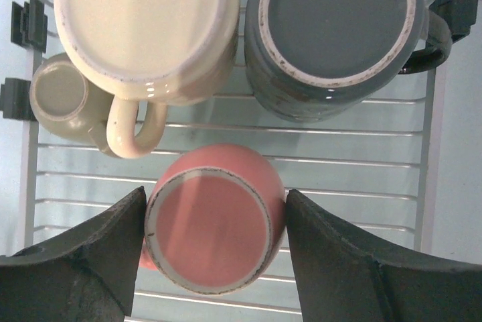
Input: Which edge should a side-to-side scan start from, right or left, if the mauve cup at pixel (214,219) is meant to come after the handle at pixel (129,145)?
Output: Left.
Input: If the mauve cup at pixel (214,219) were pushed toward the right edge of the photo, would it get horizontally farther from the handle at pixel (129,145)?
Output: Yes.
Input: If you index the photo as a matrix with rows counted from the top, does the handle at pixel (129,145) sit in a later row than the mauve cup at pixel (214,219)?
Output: No.
